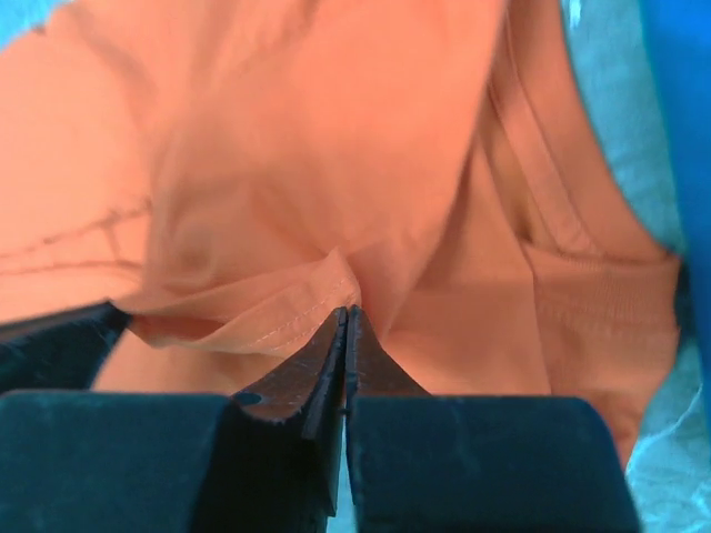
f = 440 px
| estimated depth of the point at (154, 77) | 21.4 centimeters. |
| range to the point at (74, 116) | 24.9 centimeters. |
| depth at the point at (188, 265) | 21.8 centimeters. |
